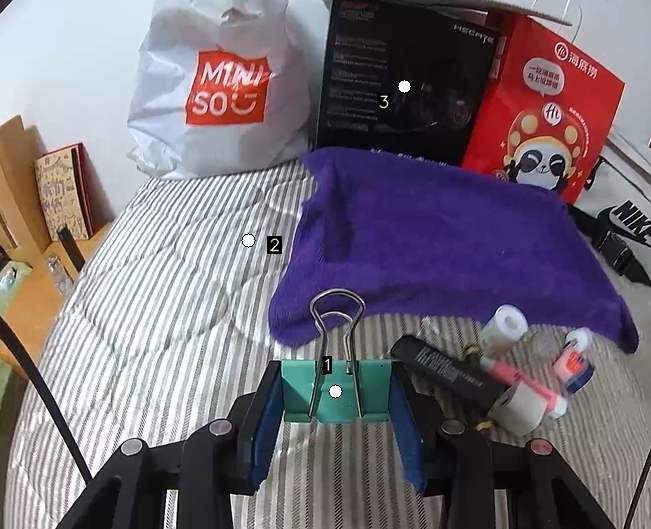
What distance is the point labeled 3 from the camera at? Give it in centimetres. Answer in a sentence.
Measured from the camera, the point labeled 3 is 32.5 centimeters away.

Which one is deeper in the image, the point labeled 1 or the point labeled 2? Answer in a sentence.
From the camera's viewpoint, the farther of the point labeled 2 and the point labeled 1 is the point labeled 2.

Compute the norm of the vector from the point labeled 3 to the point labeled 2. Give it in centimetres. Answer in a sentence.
The point labeled 2 lies at a distance from the point labeled 3 of about 26.6 centimeters.

